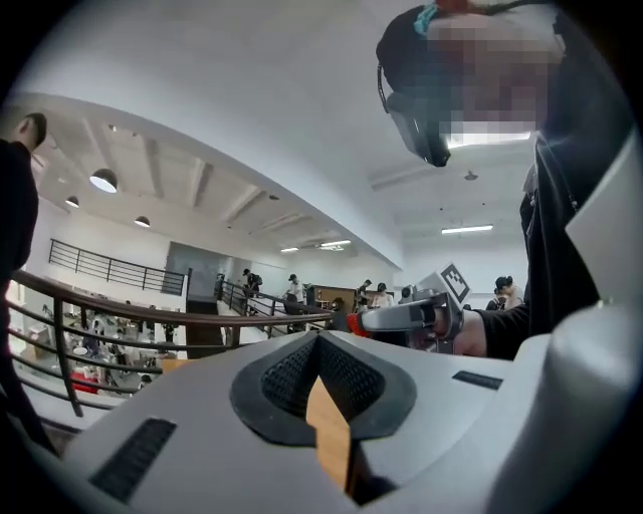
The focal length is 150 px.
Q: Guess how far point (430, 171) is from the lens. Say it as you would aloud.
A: One hundred eighty-two centimetres.
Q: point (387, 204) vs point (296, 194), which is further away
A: Point (387, 204).
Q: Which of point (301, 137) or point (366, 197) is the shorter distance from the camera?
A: Point (301, 137).
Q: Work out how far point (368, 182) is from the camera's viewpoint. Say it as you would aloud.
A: Two hundred twenty-seven centimetres.
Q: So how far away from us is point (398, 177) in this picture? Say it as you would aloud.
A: Two hundred ten centimetres.
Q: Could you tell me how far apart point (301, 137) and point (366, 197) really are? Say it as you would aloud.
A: One hundred thirty centimetres.
